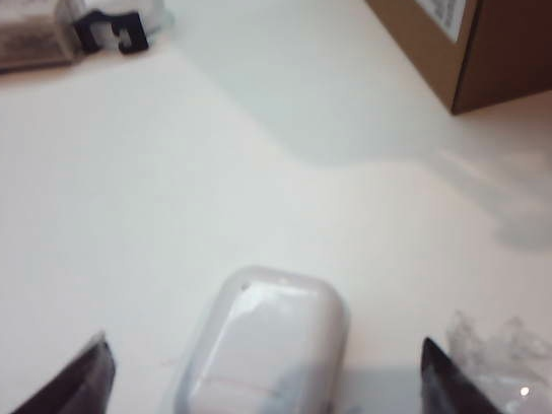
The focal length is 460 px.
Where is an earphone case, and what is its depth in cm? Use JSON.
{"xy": [265, 343], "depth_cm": 13.9}
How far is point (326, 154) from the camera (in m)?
0.215
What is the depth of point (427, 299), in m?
0.166
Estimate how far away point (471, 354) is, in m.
0.152
